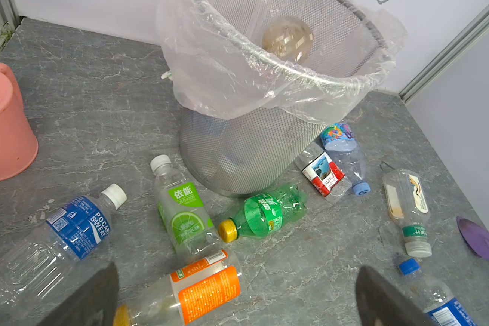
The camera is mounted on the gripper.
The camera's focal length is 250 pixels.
To line up with the green bottle located at (x=274, y=208), the gripper must shift right.
Counting only the direction the gripper points, the green bottle located at (x=274, y=208) is ahead of the jaw tips by 0.248 m.
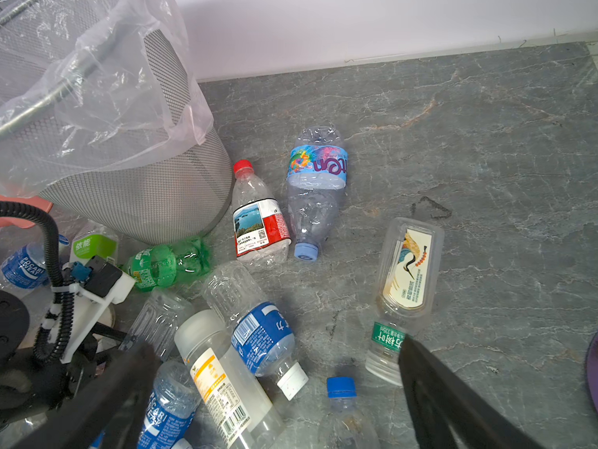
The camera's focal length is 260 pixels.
To line up with the white-capped bottle located at (x=245, y=415), the gripper must shift left.
Counting only the direction the gripper points, the white-capped bottle located at (x=245, y=415) is ahead of the jaw tips by 0.090 m.
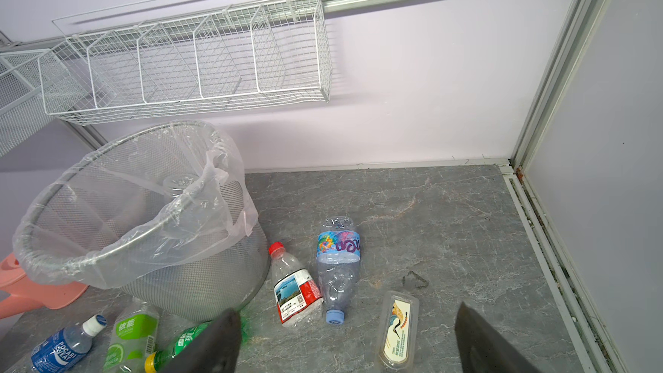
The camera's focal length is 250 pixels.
To line up with the blue-capped bottle located at (x=340, y=242), the gripper must shift left.
Counting only the direction the gripper points, the blue-capped bottle located at (x=340, y=242) is ahead of the jaw tips by 0.347 m.
